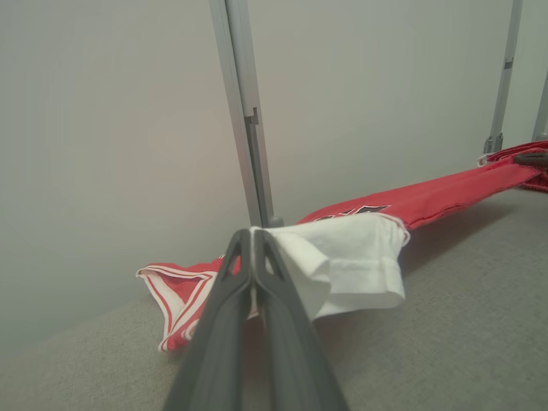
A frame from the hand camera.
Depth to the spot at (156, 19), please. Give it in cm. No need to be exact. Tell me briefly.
The spot at (156, 19) sits 44 cm from the camera.

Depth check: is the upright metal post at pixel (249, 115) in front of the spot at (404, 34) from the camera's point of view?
yes

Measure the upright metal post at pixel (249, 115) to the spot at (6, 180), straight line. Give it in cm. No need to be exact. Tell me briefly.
From the upright metal post at pixel (249, 115) to the spot at (6, 180) it is 43 cm.

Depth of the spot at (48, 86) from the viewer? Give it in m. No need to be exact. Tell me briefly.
Relative to the camera, the spot at (48, 86) sits at a depth of 0.39 m.

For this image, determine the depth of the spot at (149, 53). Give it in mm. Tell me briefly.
The camera is separated from the spot at (149, 53) by 448 mm.

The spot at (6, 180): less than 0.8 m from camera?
yes

